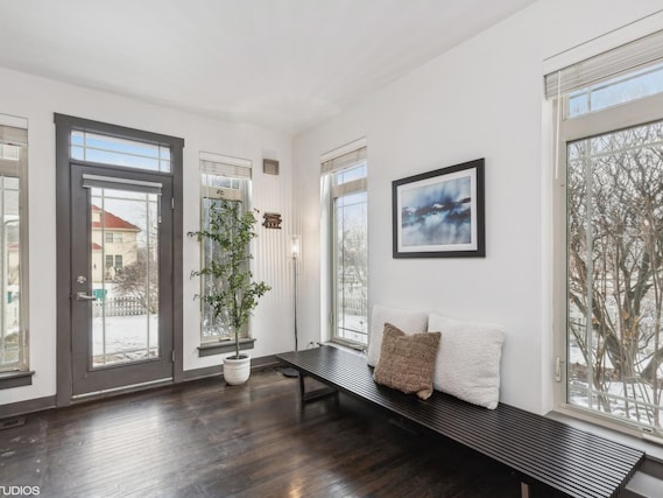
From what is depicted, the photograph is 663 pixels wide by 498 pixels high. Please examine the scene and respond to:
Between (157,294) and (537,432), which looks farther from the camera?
(157,294)

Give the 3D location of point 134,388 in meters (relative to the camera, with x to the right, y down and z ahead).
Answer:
(-1.89, 1.34, 3.37)

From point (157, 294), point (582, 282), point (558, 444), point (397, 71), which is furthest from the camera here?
point (157, 294)

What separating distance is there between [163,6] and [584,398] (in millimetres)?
3388

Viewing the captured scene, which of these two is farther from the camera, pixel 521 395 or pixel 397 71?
pixel 397 71

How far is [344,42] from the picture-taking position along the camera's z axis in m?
2.56

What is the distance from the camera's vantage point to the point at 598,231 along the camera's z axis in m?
2.08

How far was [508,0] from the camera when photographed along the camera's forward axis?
2165 mm

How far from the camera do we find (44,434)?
99.1 inches

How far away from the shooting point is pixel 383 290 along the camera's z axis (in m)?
3.21

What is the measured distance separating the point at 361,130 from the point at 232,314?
227cm

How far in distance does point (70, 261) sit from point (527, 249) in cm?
359

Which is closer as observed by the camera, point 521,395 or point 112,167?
point 521,395

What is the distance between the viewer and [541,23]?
7.12ft

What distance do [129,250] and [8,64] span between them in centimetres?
172

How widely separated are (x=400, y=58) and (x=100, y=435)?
3.55m

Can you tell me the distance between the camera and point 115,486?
194 cm

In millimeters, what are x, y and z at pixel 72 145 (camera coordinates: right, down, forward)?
(-2314, -926, 3129)

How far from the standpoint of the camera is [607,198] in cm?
204

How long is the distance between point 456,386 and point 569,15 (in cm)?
226

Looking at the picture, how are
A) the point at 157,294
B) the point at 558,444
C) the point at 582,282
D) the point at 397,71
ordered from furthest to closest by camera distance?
the point at 157,294 > the point at 397,71 > the point at 582,282 > the point at 558,444

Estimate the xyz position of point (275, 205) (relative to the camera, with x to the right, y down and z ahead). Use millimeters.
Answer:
(-679, -519, 4307)

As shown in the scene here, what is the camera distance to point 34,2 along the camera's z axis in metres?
2.07
